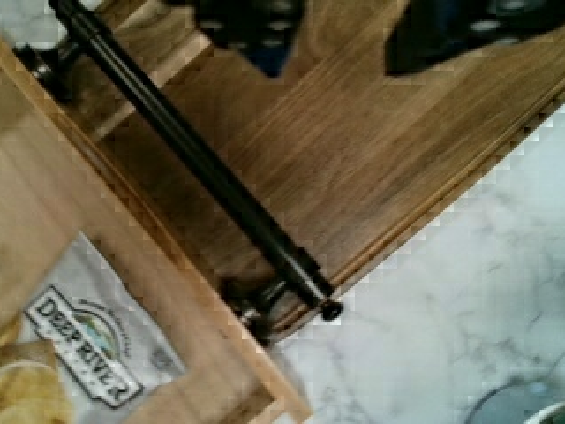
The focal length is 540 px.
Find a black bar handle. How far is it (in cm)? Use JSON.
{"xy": [297, 269], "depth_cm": 35.5}
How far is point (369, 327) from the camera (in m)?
0.432
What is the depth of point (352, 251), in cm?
42.4
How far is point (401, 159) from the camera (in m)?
0.428
